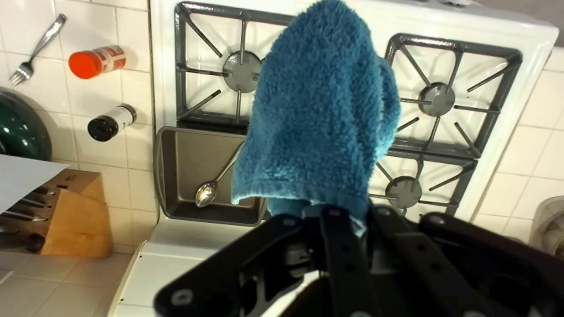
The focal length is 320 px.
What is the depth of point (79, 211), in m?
0.66
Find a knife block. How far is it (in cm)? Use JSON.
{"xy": [79, 220], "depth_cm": 66.8}
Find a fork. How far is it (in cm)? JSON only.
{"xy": [39, 48], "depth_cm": 62.2}
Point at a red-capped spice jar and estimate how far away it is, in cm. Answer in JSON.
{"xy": [96, 61], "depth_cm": 53.4}
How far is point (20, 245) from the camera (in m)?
0.53
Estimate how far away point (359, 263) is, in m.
0.09
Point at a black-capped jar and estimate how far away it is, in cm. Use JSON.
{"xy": [112, 122], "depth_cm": 59.2}
